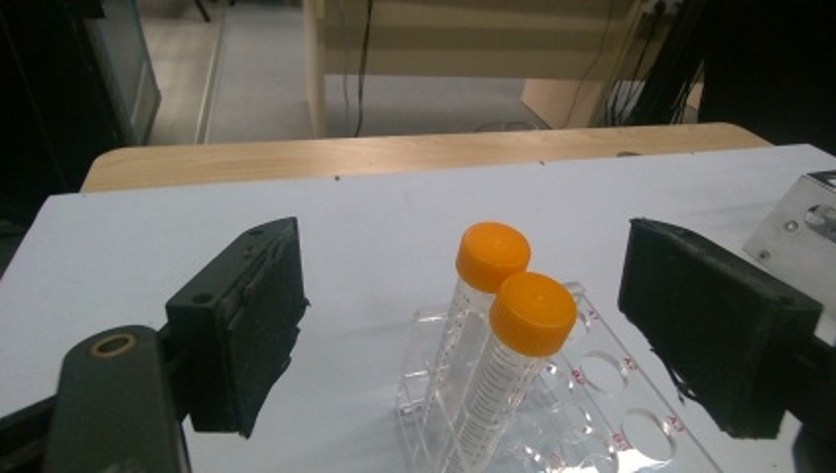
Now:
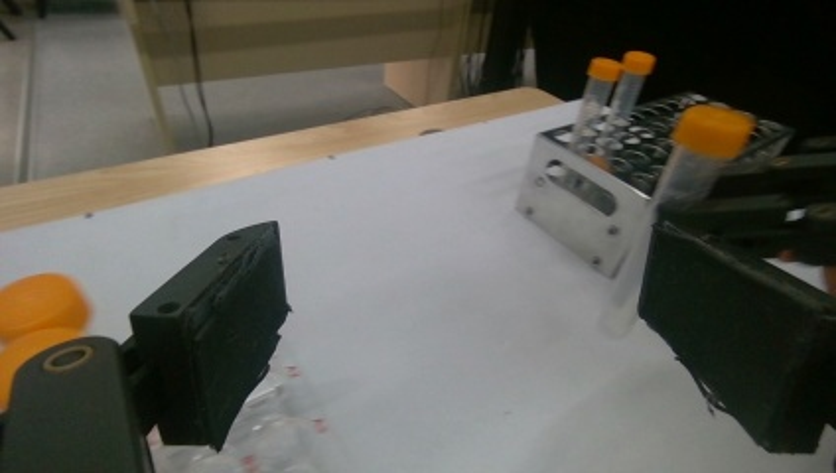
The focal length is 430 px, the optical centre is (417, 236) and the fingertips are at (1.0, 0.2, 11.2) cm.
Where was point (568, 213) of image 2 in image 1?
[825, 266]
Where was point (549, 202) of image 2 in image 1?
[797, 249]
